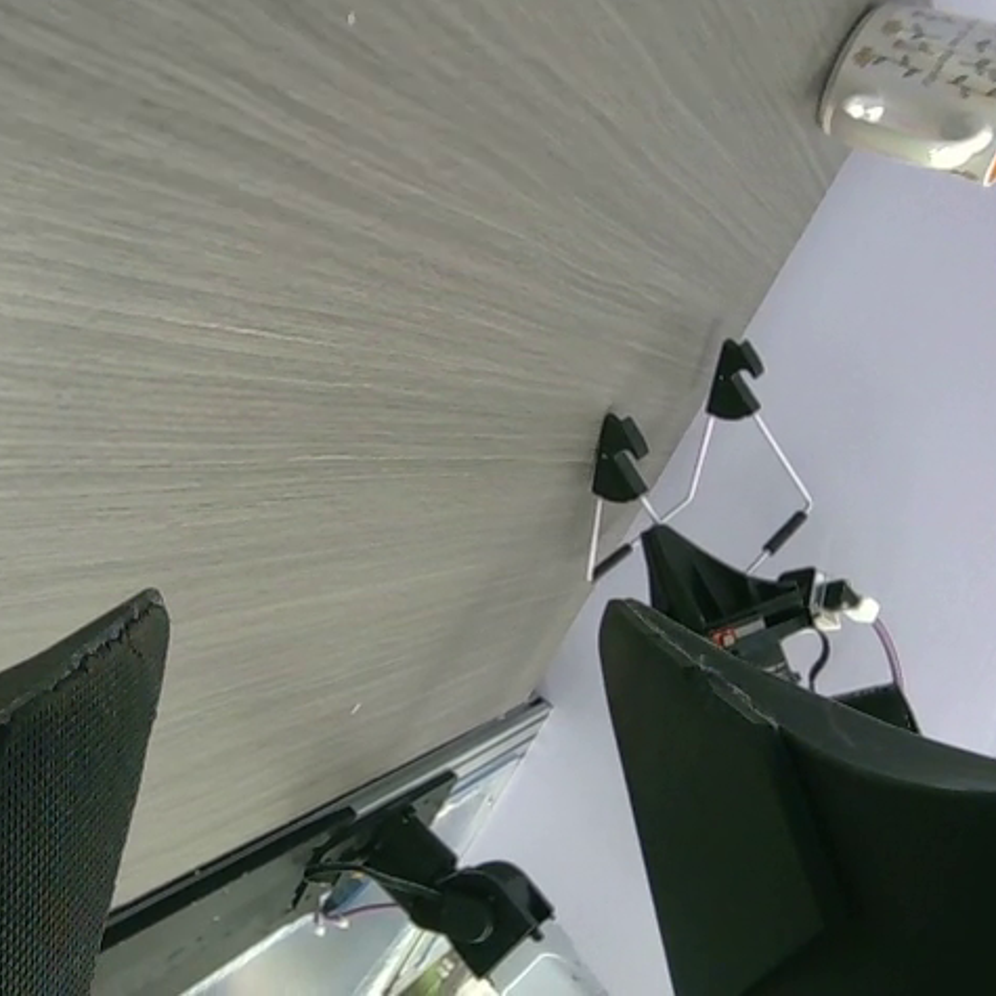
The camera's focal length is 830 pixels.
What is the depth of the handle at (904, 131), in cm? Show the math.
Actual span ~ 9.3 cm
Opposite edges: (832, 113), (978, 151)
Span in the image = sqrt((978 - 832)**2 + (151 - 113)**2) = 151 px
Depth = focal length * actual span / span in the image = 830 * 9.3 / 151 = 51.1 cm
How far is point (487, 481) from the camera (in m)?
0.504
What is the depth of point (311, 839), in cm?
59.6
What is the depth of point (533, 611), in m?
0.713
